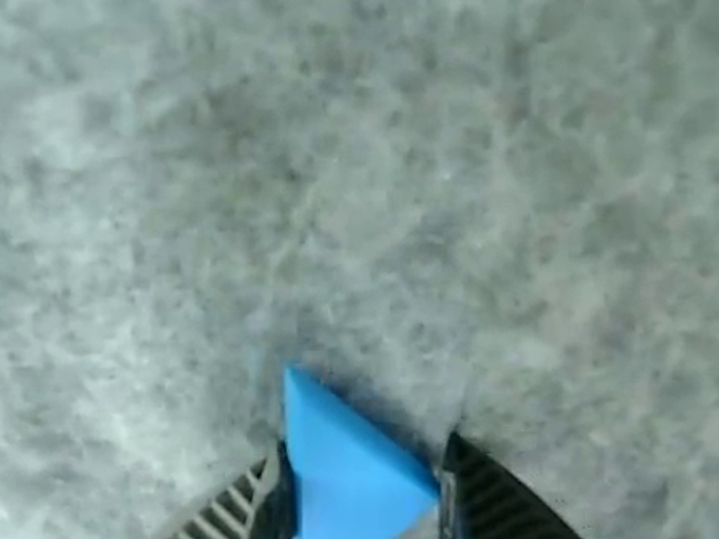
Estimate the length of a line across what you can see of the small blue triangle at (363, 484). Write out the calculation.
Actual size ≈ 2.2 cm
Edge pixels: (296, 488), (438, 481)
Size in the image = √((438 − 296)² + (488 − 481)²) = 142 px
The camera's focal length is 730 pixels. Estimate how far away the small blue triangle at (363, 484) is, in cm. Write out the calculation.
Depth = focal length × actual size / size in the image = 730 × 2.2 / 142 = 11.3 cm
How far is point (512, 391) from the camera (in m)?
0.11
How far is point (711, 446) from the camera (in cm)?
12.3
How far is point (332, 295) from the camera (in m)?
0.10
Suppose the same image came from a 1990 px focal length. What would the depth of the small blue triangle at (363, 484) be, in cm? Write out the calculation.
Depth = focal length × actual size / size in the image = 1990 × 2.2 / 142 = 30.8 cm
